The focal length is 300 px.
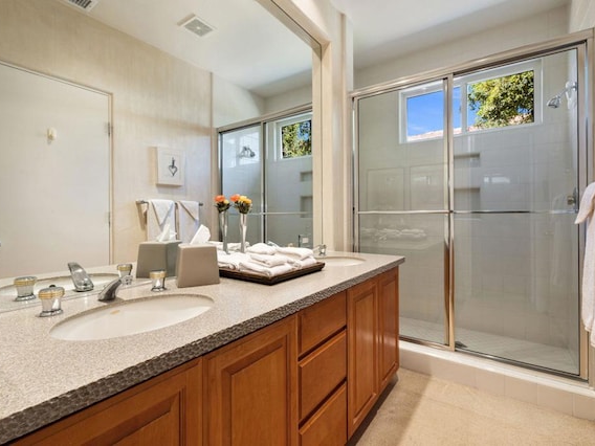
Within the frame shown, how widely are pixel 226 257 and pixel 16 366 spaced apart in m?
0.89

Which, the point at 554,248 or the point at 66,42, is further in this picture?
the point at 554,248

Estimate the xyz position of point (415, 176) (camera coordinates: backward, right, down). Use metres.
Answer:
(-2.81, 1.10, -0.44)

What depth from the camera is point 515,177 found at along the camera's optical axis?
2.36m

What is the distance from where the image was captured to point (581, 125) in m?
1.76

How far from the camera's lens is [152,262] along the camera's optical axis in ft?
4.04

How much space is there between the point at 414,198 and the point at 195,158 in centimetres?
210

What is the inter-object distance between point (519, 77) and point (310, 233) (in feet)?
6.43

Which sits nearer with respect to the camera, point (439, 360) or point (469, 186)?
point (439, 360)

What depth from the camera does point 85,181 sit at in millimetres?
1033

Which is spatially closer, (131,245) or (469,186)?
(131,245)

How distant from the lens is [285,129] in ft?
6.70

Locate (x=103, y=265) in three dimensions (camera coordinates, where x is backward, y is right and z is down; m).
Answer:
(-1.10, -0.69, 0.15)

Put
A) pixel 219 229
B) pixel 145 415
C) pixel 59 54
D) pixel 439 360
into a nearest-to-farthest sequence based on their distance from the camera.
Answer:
pixel 145 415
pixel 59 54
pixel 219 229
pixel 439 360

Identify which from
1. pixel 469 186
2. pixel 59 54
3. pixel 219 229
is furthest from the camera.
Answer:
pixel 469 186

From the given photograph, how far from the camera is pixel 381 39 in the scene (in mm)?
2674

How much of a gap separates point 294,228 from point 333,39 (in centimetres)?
150

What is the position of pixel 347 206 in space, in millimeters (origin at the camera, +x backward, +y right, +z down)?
(-2551, 422, -137)

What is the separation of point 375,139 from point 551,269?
176 cm

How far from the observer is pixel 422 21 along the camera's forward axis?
242cm

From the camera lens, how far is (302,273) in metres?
1.40

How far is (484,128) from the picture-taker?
2468mm

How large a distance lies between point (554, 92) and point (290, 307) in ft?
8.27
